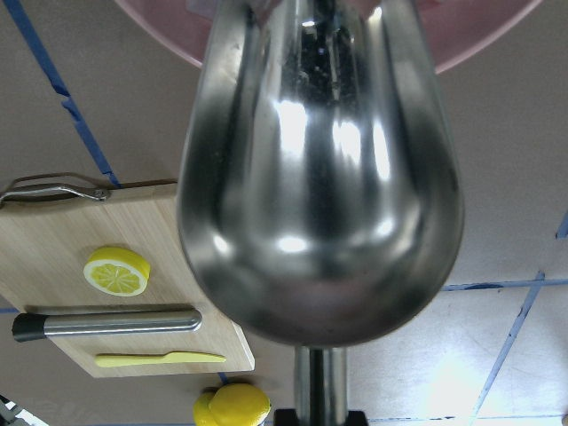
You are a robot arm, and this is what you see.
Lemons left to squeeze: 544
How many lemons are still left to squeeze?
544 lemons

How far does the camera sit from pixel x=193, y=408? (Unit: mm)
710 mm

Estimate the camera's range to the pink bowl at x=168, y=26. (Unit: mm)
173 mm

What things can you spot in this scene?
There is a wooden board with a cut lemon, a metal rod with a dark end and a knife on it, plus another lemon, a round container, a large shiny metal object and strips of tape on the surface.

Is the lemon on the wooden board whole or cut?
It is cut, with its inside showing.

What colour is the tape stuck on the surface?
The tape is blue.

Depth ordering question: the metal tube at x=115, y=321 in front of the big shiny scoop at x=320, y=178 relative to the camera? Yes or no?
No

